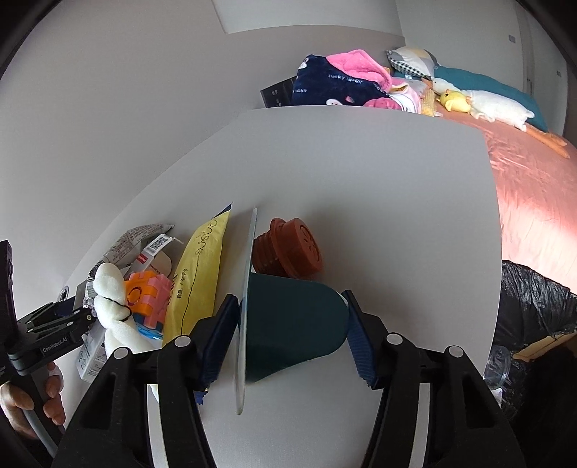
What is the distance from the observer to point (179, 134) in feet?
1.173

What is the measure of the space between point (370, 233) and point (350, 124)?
21.4 centimetres

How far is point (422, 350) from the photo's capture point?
2.77 inches

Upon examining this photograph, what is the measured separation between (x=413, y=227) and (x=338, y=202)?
0.219ft

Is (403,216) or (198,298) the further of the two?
(403,216)

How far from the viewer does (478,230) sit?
12.7 centimetres

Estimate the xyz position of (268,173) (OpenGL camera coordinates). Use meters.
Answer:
(-0.023, 0.078, -0.241)

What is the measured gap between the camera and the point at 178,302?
0.119m

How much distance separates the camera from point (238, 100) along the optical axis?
43.1 centimetres

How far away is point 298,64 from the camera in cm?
51.9

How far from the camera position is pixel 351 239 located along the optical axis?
0.156 metres

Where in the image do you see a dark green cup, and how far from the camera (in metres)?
(294,324), 0.094 metres

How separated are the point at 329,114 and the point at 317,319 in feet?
1.137

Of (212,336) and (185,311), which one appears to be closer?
(212,336)

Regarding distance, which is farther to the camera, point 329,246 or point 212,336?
point 329,246

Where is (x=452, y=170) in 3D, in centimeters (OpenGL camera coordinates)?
(16.8, 7.4, -17.4)

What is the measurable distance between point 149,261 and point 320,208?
0.152m

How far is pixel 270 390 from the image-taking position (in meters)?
0.103
